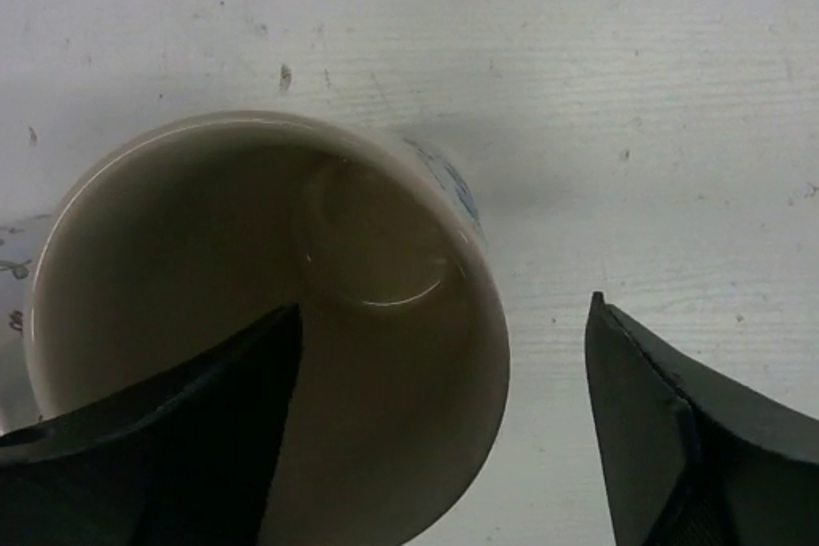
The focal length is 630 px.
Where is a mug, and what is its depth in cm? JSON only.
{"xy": [400, 364], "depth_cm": 18.4}
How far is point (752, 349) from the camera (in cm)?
25.5
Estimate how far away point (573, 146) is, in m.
0.240
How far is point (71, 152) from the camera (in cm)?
24.7
